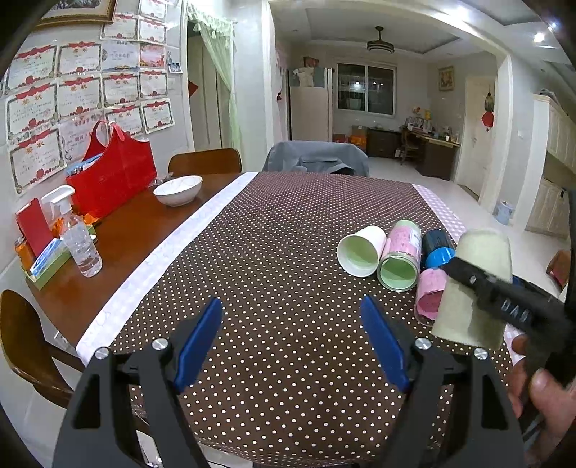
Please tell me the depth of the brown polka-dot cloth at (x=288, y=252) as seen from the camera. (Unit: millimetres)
417 millimetres
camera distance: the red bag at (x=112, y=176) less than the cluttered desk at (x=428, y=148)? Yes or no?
yes
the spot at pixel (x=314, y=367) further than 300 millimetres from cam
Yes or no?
no
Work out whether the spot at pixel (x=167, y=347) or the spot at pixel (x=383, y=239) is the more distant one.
the spot at pixel (x=383, y=239)
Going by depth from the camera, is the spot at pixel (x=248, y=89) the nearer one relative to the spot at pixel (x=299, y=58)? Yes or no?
yes
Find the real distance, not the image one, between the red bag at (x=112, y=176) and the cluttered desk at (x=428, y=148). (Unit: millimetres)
4205 millimetres
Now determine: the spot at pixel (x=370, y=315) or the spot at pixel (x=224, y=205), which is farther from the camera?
the spot at pixel (x=224, y=205)
